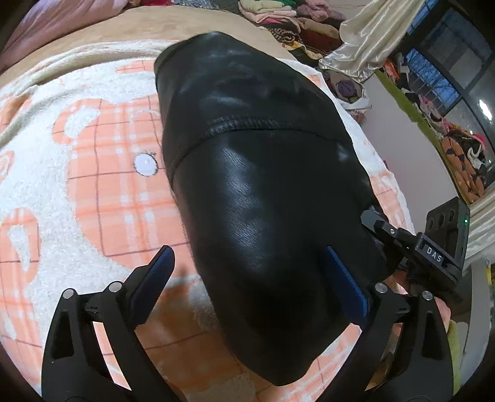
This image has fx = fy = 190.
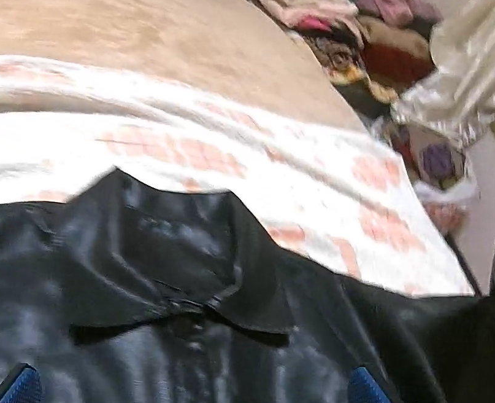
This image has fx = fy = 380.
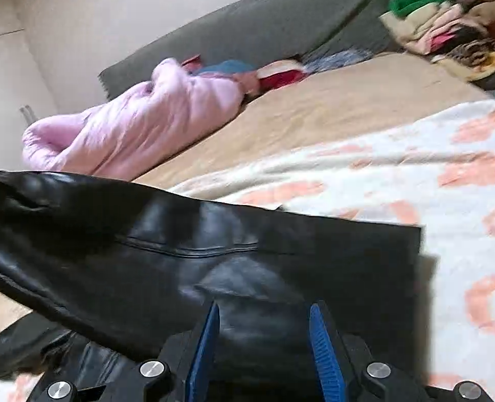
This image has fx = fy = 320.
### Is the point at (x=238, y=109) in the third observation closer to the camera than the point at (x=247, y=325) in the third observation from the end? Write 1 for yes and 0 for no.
0

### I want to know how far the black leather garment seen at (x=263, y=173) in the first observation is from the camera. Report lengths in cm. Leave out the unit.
9.9

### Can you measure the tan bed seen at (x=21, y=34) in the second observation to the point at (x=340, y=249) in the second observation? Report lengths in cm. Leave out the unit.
59.4

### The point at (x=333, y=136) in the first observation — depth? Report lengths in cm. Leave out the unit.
14.5

